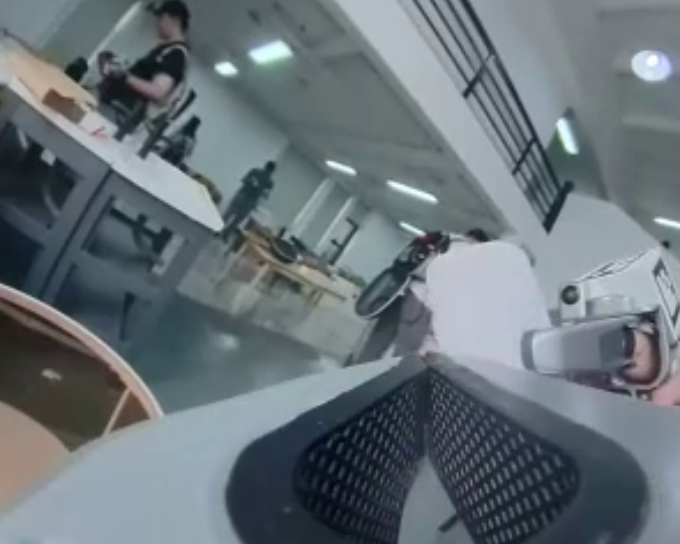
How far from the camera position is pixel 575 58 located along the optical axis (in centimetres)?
366.4

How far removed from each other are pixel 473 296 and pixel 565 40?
5.516 metres

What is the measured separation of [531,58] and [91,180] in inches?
189.05

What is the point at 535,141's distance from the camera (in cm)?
412.8

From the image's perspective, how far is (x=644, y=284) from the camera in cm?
20.7

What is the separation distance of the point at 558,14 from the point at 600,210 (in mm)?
3121

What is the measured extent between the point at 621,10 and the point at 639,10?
0.287m

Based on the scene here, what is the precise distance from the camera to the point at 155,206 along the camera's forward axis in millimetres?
1108

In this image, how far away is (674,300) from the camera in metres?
0.208

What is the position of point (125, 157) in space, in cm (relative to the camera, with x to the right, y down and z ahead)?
(-78.5, -36.5, 114.0)

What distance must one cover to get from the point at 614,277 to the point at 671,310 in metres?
0.055

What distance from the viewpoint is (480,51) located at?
3.074m

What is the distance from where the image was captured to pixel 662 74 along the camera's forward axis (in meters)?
2.798

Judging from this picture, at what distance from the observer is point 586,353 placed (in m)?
0.168

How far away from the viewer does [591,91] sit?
406.2 cm

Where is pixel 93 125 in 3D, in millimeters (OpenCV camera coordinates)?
(-871, -443, 1032)

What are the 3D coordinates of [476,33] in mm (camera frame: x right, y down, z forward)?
(1431, -2586, 2960)
